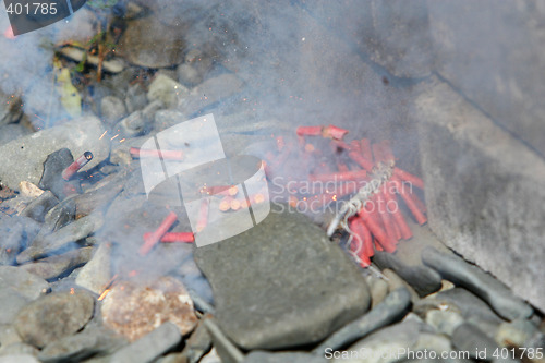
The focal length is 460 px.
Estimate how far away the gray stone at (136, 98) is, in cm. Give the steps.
Opposite edges: (136, 83), (136, 110)
Physical span ≈ 35.3 cm
Apparent span = 110 − 83 = 27 px
Depth = focal length × physical span ÷ apparent span = 460 × 35.3 ÷ 27 = 601.4 cm
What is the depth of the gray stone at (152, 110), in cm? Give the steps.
Opposite edges: (161, 101), (144, 118)
Physical span ≈ 29.9 cm
Apparent span = √((161 − 144)² + (118 − 101)²) = 24 px
Depth = focal length × physical span ÷ apparent span = 460 × 29.9 ÷ 24 = 573.1 cm
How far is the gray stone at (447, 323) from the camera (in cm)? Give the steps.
Opposite edges: (428, 311), (456, 327)
Physical span ≈ 22.2 cm
Apparent span = √((456 − 428)² + (327 − 311)²) = 32 px
Depth = focal length × physical span ÷ apparent span = 460 × 22.2 ÷ 32 = 319.1 cm
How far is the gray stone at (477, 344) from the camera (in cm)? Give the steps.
Opposite edges: (452, 331), (494, 353)
Physical span ≈ 29.9 cm
Apparent span = √((494 − 452)² + (353 − 331)²) = 47 px
Depth = focal length × physical span ÷ apparent span = 460 × 29.9 ÷ 47 = 292.6 cm
